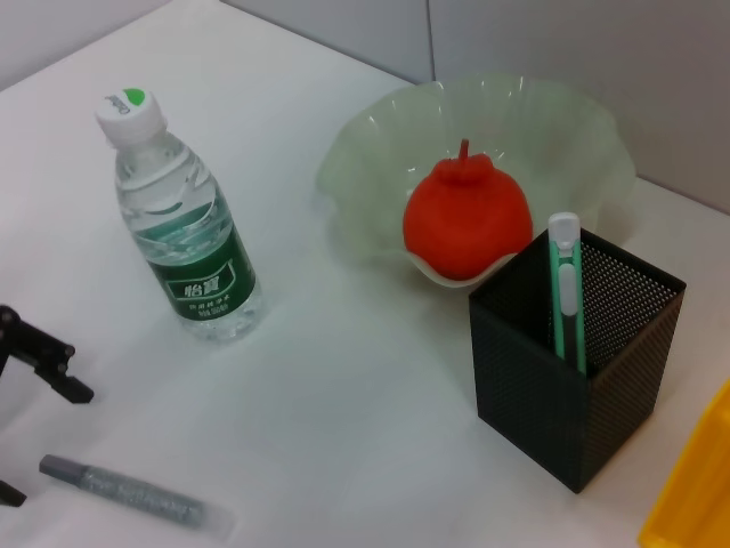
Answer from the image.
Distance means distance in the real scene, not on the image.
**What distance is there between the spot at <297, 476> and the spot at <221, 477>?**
Straight line: 5 centimeters.

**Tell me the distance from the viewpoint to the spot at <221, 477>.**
41 centimeters or so.

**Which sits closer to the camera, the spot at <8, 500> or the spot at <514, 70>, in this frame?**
The spot at <8, 500> is the nearer one.

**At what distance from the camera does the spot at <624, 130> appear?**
The spot at <624, 130> sits about 51 centimeters away.

